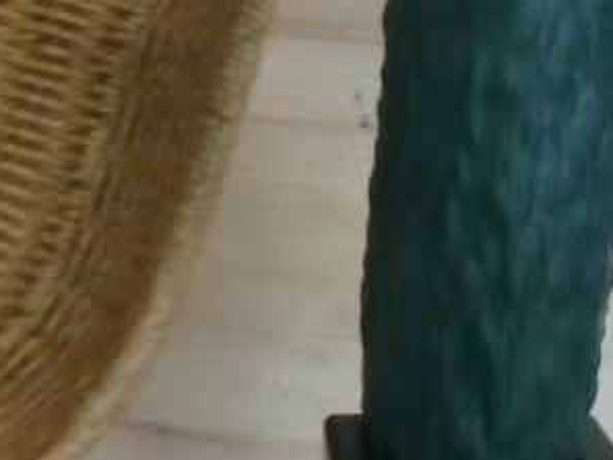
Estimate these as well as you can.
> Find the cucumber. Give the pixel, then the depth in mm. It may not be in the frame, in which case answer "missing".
504,155, 142mm
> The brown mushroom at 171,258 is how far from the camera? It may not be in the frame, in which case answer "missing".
missing
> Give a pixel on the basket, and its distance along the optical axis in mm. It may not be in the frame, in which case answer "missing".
29,135, 364mm
